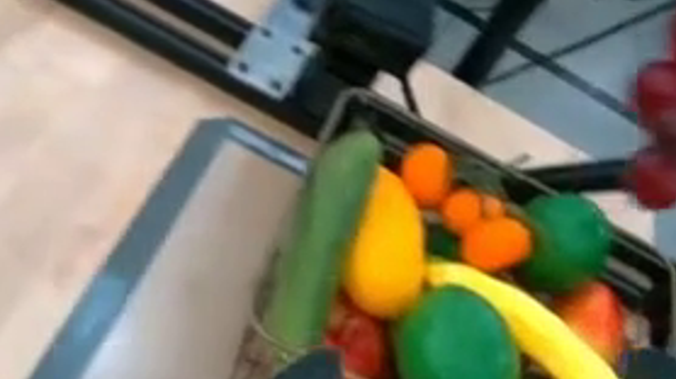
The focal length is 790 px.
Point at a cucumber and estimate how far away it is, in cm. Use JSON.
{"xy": [331, 205], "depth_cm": 46.5}
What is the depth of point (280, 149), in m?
0.647
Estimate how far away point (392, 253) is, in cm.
48.6
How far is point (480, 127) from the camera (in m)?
0.762
